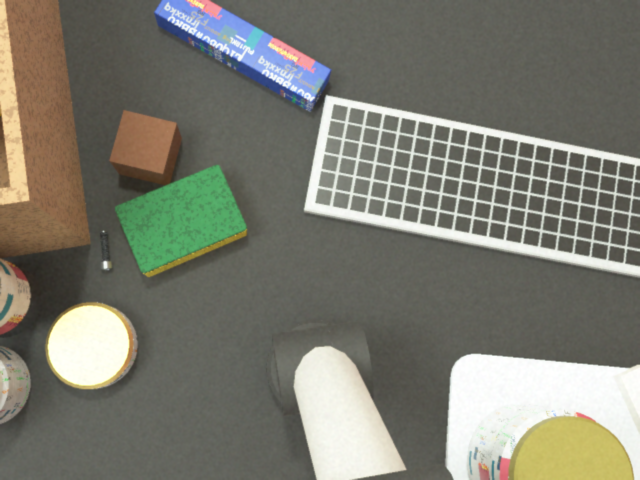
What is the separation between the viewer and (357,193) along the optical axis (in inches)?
32.52

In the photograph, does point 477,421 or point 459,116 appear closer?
point 477,421

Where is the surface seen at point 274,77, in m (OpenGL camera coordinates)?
(-0.048, 0.172, -0.819)

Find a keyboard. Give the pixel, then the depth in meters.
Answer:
[476,186], 0.838 meters

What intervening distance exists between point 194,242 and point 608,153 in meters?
0.463

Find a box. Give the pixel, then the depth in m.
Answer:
(245, 49), 0.821 m

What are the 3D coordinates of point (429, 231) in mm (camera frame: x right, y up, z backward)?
(117, 9, -826)

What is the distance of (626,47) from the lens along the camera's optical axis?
893mm

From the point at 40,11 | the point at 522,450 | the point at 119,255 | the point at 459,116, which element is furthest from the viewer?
the point at 459,116

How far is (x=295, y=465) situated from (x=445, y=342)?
202 mm

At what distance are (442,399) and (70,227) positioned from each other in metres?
0.414

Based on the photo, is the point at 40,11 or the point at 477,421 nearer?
the point at 477,421

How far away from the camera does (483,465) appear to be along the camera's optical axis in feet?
1.745

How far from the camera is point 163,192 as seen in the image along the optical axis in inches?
30.93

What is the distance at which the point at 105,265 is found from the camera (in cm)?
79.5

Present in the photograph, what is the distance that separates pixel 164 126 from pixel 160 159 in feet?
0.113

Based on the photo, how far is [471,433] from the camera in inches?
22.95

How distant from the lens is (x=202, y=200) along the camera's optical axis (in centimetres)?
78.7

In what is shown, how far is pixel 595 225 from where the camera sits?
841 millimetres
